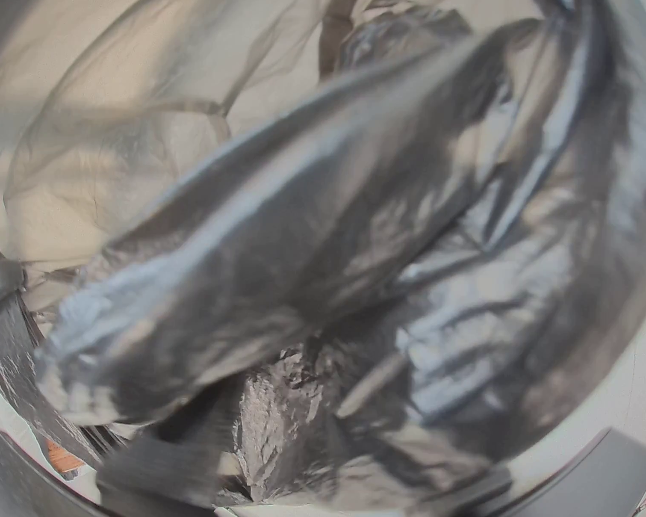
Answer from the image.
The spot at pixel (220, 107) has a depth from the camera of 384 millimetres.
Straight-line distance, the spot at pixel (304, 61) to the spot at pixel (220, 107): 313 millimetres.
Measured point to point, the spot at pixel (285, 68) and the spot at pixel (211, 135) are 302 millimetres apart.
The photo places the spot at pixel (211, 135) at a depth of 392 millimetres.
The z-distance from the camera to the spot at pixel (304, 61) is 174 millimetres.
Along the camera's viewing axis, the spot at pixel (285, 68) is 174 millimetres out.
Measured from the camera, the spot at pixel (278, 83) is 172 millimetres away.
